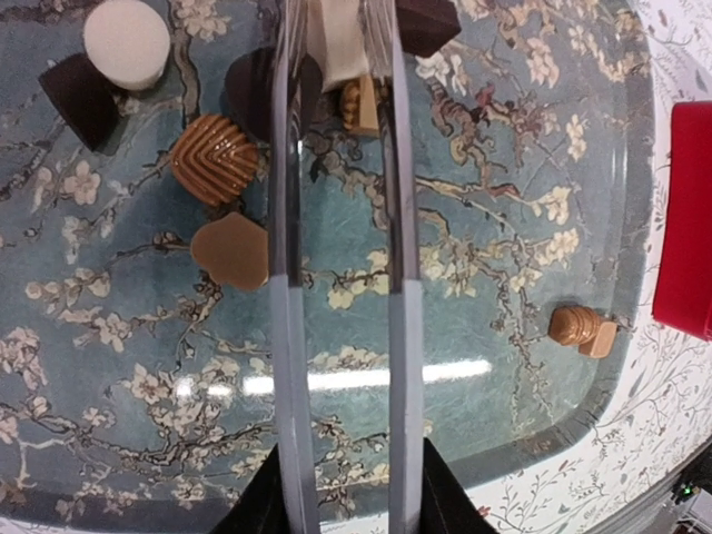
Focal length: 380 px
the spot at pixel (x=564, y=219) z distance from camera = 17.9 cm
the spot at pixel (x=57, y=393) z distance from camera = 12.4 cm
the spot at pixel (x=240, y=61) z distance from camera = 10.5 cm
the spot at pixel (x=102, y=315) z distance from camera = 12.5 cm
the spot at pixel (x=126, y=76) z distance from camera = 9.6 cm
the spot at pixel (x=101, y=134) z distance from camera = 10.4 cm
